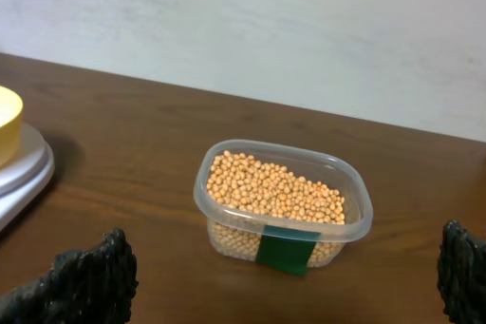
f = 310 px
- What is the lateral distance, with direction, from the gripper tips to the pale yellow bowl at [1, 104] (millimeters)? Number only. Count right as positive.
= -258
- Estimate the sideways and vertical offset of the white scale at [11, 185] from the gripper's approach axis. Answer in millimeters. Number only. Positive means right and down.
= [-234, 66]
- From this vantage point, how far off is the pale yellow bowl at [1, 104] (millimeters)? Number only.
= 281
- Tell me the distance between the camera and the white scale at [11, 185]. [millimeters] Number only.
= 265
